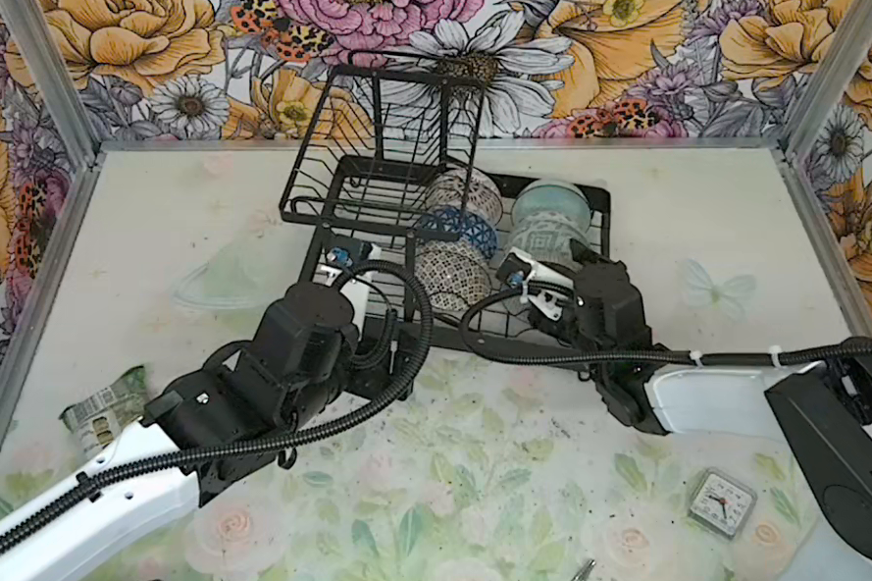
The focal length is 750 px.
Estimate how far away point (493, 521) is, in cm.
85.5
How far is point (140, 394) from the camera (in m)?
0.93
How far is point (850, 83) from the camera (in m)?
1.14
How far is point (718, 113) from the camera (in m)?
1.25
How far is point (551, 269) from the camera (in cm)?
85.5
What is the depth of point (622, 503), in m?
0.87
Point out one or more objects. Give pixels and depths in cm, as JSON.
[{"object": "mint green bowl", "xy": [550, 198], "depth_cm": 107.0}, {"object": "white lattice pattern bowl", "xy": [473, 192], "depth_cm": 111.8}, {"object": "blue triangle pattern bowl", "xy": [476, 233], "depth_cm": 107.1}]
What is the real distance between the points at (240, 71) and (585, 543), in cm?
82.4
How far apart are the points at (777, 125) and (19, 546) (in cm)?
123.9
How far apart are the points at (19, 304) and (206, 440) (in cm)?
70.1
